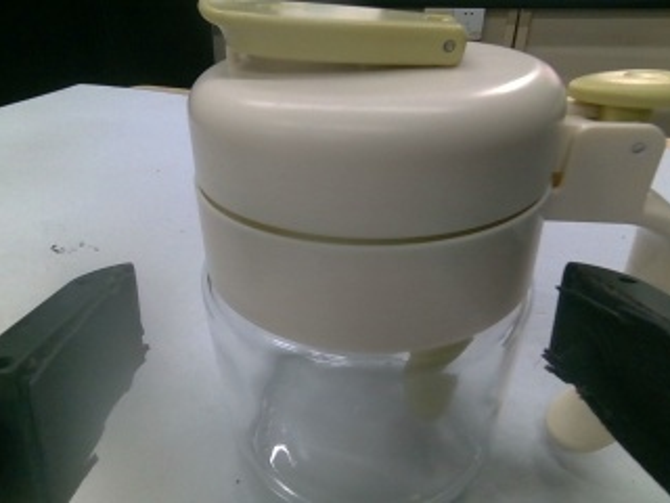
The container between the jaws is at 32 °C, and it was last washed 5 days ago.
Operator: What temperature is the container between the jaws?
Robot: The container between the jaws is at 32 °C.
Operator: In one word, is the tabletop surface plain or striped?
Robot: Plain
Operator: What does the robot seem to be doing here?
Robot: The gripper seems to be lining up to grasp a container standing on a table.
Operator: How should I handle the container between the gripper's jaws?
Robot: Grip it gently and keep it upright.
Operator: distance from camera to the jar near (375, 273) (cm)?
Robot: Estimated at 8.2 cm.
